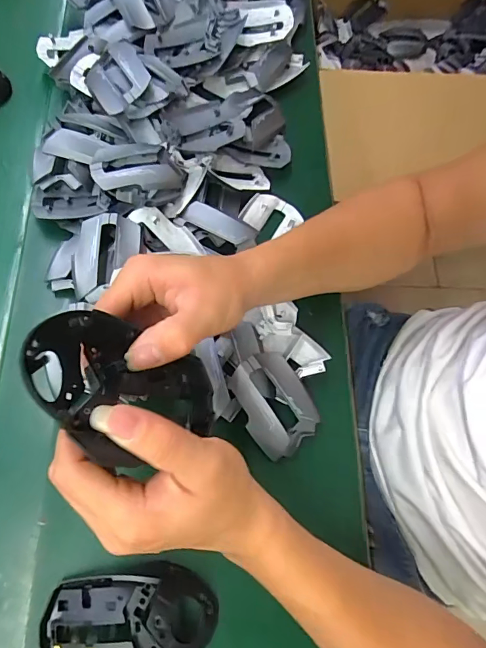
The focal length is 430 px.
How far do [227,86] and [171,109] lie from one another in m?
0.093

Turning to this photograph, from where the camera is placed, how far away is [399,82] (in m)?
0.586

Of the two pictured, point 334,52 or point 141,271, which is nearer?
point 141,271

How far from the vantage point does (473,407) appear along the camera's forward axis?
395 millimetres

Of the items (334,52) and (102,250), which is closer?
(102,250)

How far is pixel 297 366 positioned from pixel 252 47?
35.1cm

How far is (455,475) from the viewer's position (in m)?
0.408

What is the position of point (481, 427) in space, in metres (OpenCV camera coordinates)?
(0.184, 0.083, 0.389)

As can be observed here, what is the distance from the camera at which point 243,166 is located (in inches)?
17.23

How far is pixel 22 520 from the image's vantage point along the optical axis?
0.964ft

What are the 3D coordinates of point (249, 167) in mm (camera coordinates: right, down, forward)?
(0, -159, 439)

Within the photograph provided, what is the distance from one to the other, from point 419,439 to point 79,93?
1.540 ft

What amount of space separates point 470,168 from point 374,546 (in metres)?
0.350

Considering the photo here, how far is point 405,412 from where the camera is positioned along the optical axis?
449 mm

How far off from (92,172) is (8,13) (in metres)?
0.373

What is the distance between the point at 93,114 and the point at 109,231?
133 mm

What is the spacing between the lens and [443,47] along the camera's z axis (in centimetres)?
82.7

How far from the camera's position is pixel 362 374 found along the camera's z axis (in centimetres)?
49.7

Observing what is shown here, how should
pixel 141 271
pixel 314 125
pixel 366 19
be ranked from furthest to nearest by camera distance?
1. pixel 366 19
2. pixel 314 125
3. pixel 141 271

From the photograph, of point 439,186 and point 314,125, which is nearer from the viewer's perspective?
point 439,186

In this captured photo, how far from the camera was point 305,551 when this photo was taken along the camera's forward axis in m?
0.254

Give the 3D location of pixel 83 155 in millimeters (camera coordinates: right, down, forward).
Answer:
(-154, -160, 379)

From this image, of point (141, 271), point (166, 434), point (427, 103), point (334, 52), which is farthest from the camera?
point (334, 52)
